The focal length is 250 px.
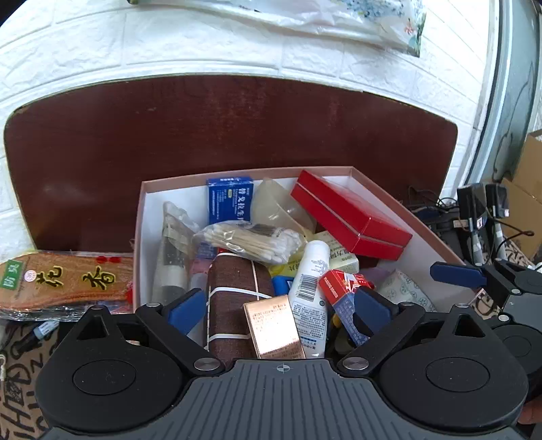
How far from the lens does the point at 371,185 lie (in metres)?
0.341

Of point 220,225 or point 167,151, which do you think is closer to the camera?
point 220,225

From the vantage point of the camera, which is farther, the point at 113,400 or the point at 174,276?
the point at 174,276

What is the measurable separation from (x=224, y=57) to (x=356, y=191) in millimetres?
263

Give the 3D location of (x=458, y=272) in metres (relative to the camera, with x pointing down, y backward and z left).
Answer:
(0.036, -0.180, -0.155)

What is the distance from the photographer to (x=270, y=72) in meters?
0.285

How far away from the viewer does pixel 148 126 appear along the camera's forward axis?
0.238 metres

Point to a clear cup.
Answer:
(281,206)

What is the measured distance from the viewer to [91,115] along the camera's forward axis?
0.646 feet

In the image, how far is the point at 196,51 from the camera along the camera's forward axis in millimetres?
228

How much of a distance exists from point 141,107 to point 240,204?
169 mm

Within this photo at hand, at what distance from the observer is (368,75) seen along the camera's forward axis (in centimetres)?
34.5

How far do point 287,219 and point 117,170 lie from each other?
8.50 inches

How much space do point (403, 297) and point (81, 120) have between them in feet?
1.282

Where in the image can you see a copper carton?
(274,328)

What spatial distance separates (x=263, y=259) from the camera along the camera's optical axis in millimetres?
216

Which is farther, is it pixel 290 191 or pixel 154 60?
pixel 290 191

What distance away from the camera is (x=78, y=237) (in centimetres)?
25.8

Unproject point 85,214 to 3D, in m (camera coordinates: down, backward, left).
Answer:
(-0.020, -0.250, 0.250)
